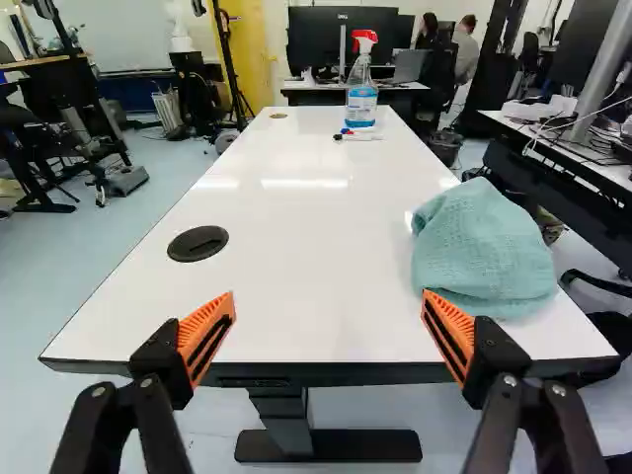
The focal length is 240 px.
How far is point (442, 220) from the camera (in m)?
0.30
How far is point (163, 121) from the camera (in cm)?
321.1
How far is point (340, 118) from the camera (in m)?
0.95
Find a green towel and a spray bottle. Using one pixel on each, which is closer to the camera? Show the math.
Green towel: at (482, 248), depth ≈ 26.9 cm
Spray bottle: at (361, 87), depth ≈ 77.7 cm
Comparison: 26.9 < 77.7
Closer: green towel
